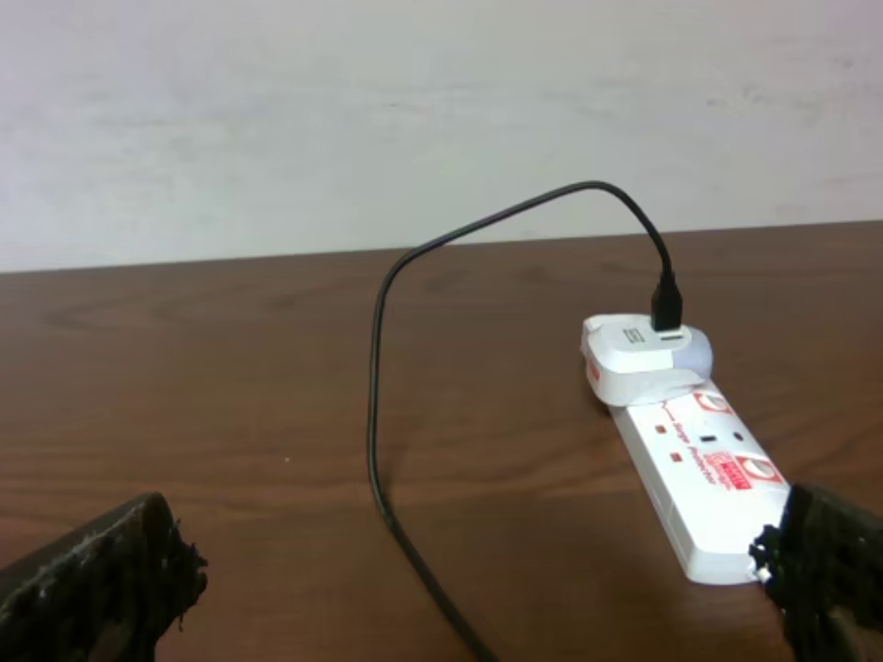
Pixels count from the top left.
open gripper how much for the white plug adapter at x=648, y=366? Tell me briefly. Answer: Around 5.1 cm, I'd say.
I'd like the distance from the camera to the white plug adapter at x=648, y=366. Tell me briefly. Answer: Close to 34.2 cm.
